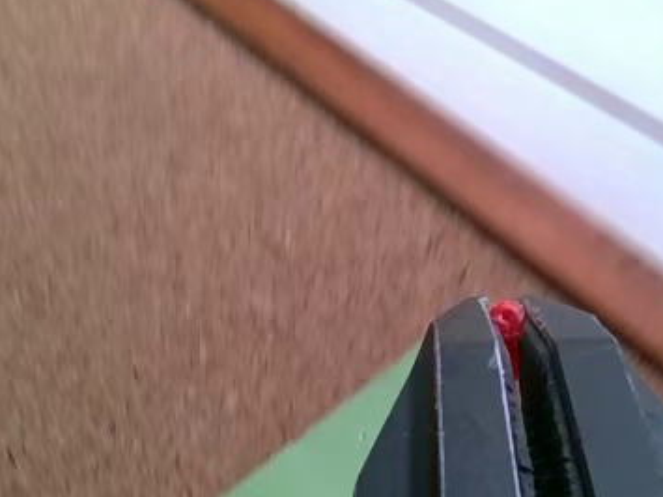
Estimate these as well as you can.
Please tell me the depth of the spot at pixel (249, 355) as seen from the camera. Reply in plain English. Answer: The camera is 15.8 cm from the spot at pixel (249, 355).
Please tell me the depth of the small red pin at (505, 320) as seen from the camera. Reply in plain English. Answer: The camera is 8.7 cm from the small red pin at (505, 320).
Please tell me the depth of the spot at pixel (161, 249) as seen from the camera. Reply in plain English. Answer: The camera is 17.8 cm from the spot at pixel (161, 249).
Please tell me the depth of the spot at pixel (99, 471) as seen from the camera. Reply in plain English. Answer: The camera is 14.7 cm from the spot at pixel (99, 471).
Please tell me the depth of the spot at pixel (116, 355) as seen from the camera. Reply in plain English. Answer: The camera is 16.3 cm from the spot at pixel (116, 355).
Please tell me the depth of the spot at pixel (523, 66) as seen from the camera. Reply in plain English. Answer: The camera is 21.6 cm from the spot at pixel (523, 66).
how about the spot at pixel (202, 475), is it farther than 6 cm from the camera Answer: yes
